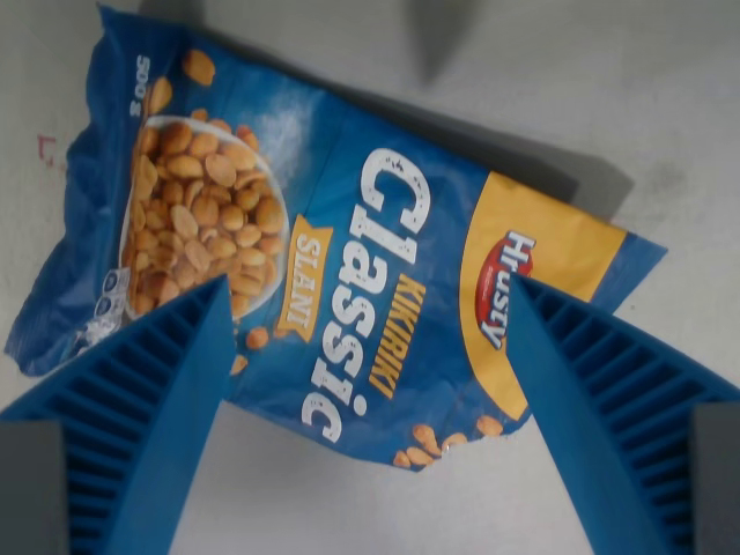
Input: How far is the surface at (82, 117) from where the picture was taken, in cm? No need to be exact. Digits only.
Output: 27
Input: Work out which of the surface at (629, 117) and the surface at (294, 445) is closer to the camera.
Output: surface at (629, 117)
Input: How far apart, point to point, are the surface at (294, 445) and the surface at (82, 117), in cm? No need to be exact. Digits only.
Output: 17
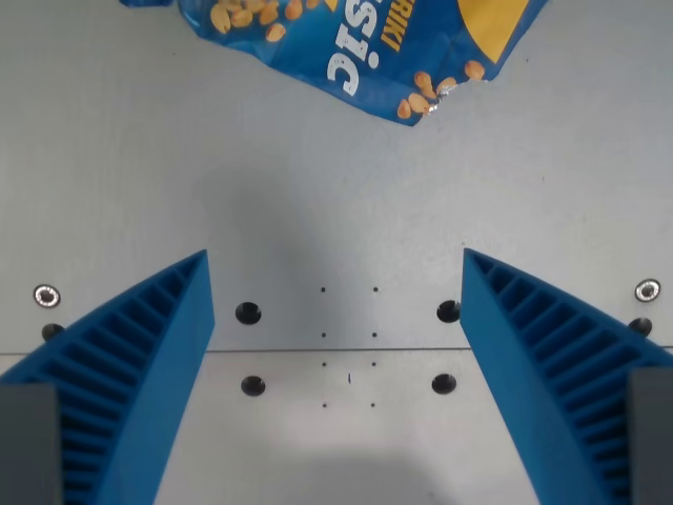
Input: How far is the surface at (101, 95) from where the picture was taken, in cm? No need to be exact. Digits only.
Output: 38
Input: Work out which of the surface at (196, 59) and the surface at (416, 355) is closer to the camera.
Output: surface at (196, 59)
Input: How far apart, point to point, are the surface at (310, 68) and the surface at (101, 95), in cm? No need to be exact. Digits only.
Output: 13
